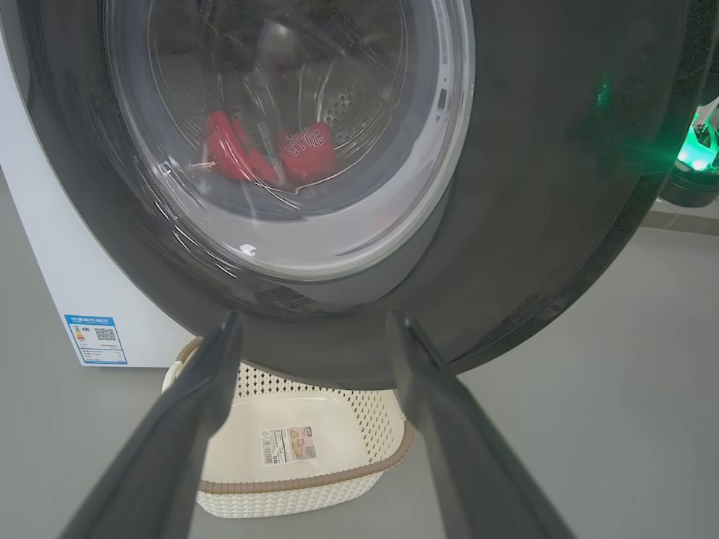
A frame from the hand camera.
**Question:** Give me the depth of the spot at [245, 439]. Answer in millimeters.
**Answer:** 505

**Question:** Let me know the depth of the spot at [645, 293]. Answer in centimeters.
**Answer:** 124.7

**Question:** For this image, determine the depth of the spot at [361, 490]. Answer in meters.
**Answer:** 0.438

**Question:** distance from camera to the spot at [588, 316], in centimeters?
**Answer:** 104.7

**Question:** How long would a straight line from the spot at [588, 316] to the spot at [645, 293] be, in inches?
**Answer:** 14.0

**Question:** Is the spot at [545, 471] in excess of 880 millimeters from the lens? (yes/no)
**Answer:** no

